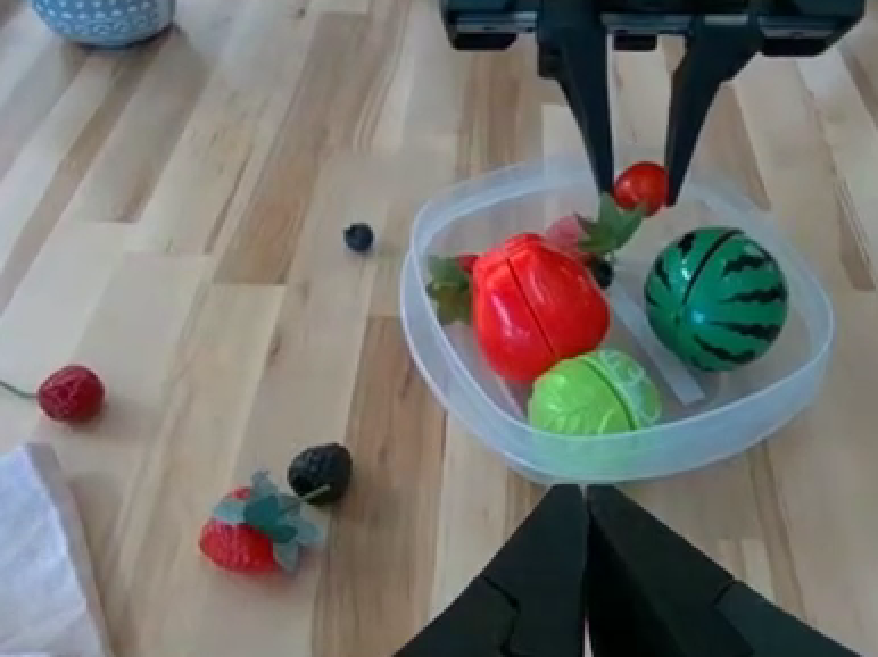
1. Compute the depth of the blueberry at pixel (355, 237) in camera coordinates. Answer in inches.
15.5 inches
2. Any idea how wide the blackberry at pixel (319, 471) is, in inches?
1.0 inches
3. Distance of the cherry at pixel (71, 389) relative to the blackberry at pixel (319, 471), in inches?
4.7 inches
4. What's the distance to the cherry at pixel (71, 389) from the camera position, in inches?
12.3 inches
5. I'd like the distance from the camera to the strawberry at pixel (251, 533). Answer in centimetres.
27.4 centimetres
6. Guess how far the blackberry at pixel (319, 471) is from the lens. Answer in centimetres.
29.4 centimetres
